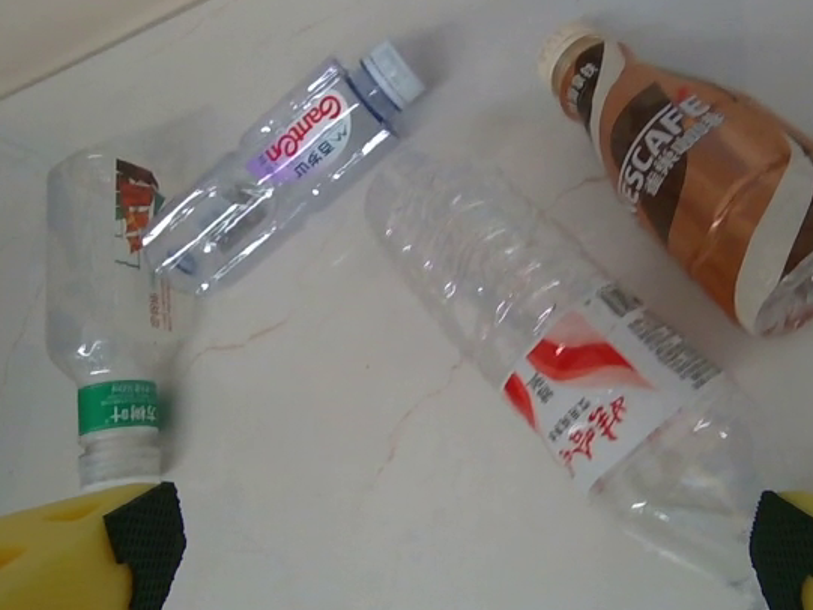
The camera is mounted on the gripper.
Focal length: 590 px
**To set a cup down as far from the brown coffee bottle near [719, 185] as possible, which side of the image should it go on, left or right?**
Left

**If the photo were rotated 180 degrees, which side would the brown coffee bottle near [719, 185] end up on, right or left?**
Left

